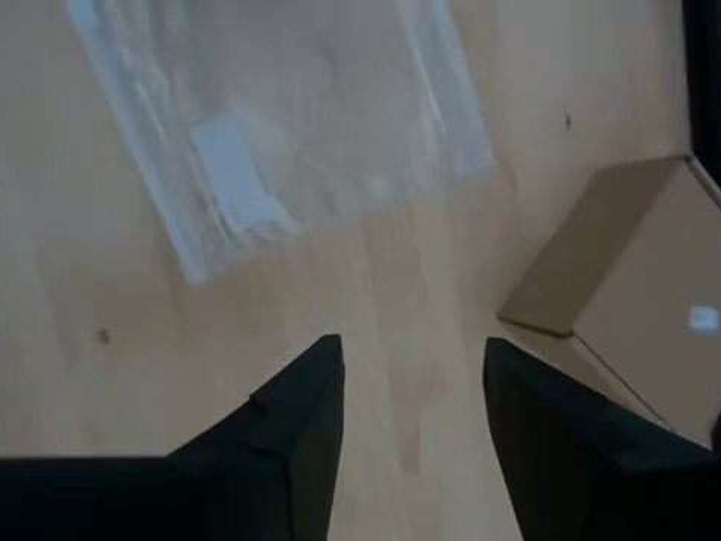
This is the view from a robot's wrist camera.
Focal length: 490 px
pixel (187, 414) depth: 21 cm.
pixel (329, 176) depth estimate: 22 cm.
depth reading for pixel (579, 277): 22 cm.
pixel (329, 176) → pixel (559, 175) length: 13 cm.
